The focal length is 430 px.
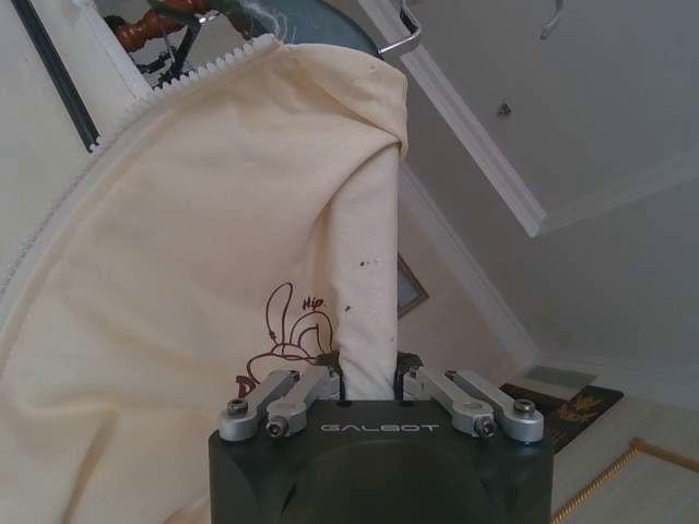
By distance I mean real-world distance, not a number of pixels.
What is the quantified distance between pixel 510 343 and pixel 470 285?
567 mm

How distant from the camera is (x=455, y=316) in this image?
340.7 centimetres

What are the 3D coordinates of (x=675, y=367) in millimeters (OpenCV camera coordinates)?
(1706, 529, 2187)

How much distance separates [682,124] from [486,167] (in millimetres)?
1121

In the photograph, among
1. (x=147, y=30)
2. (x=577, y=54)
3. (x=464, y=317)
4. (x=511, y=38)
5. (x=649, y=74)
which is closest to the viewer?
(x=147, y=30)

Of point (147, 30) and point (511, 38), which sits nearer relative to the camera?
point (147, 30)

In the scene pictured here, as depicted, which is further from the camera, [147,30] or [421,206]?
[421,206]

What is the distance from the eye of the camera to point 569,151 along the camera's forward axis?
2091 millimetres

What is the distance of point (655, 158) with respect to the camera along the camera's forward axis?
1717 millimetres

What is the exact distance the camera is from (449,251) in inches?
137.27

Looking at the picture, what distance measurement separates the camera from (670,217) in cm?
171.3

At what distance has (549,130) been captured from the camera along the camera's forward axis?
2116 millimetres

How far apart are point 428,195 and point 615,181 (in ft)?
5.44

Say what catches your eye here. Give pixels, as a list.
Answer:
- clothes (220, 229)

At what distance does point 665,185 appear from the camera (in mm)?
1657

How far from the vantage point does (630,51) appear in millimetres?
1543

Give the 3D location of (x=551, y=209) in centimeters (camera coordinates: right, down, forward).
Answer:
(120.3, -32.7, 248.3)

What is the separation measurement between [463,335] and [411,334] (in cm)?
42.2
